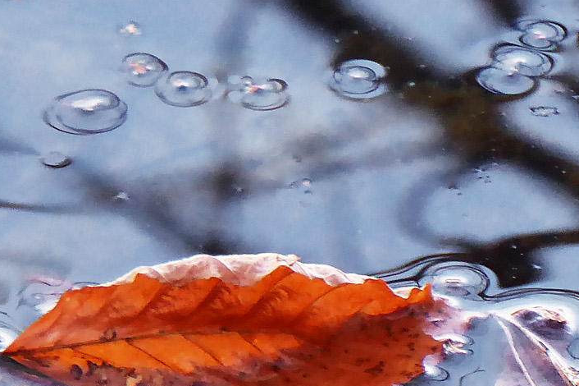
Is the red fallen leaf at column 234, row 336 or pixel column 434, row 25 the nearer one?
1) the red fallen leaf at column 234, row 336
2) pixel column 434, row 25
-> 1)
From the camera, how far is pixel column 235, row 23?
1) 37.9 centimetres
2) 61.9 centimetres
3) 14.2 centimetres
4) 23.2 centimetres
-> 1)
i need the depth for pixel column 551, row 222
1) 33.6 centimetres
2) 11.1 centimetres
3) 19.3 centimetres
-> 1)
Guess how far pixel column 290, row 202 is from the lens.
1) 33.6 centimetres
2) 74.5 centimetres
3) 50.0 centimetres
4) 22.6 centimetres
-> 1)
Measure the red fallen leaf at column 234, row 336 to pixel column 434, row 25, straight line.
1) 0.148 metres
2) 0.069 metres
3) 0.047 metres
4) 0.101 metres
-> 4)
